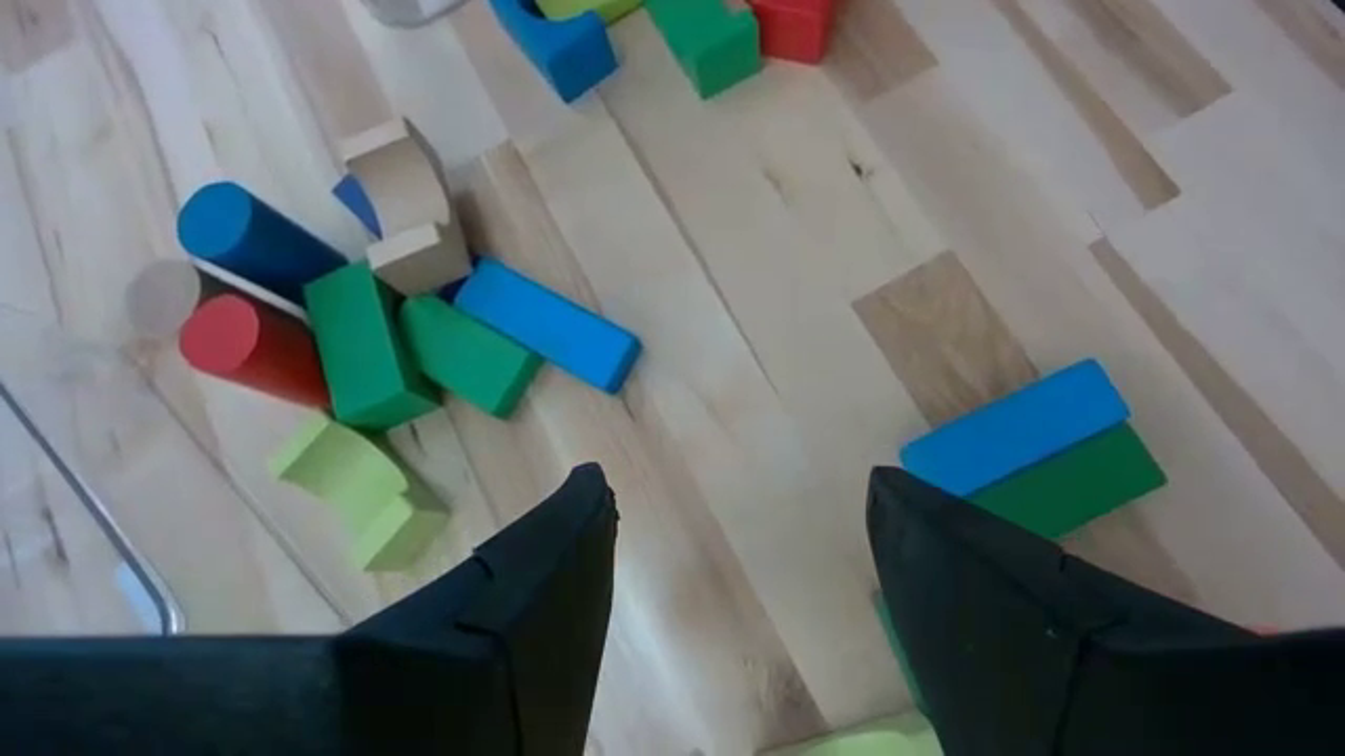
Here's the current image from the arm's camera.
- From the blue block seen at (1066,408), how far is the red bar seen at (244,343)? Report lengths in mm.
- Just about 289 millimeters.
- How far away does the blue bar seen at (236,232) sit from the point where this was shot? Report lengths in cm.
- 24.5 centimeters, roughly.
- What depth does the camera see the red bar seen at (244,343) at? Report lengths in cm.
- Around 23.6 centimeters.
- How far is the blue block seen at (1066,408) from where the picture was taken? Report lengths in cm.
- Maybe 23.8 centimeters.
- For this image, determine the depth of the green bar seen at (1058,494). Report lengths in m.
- Maybe 0.233 meters.
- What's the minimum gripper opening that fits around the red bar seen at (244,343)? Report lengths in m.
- 0.028 meters, roughly.
